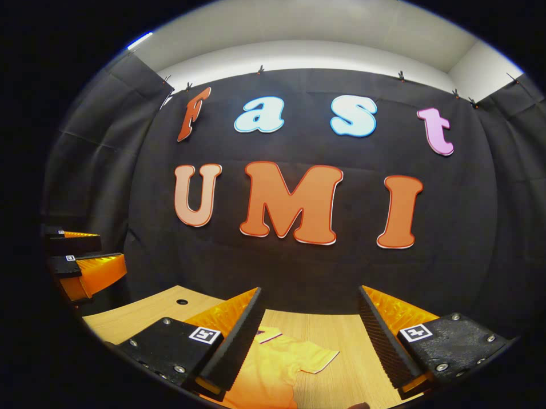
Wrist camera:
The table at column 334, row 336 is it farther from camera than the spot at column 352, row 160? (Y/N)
N.

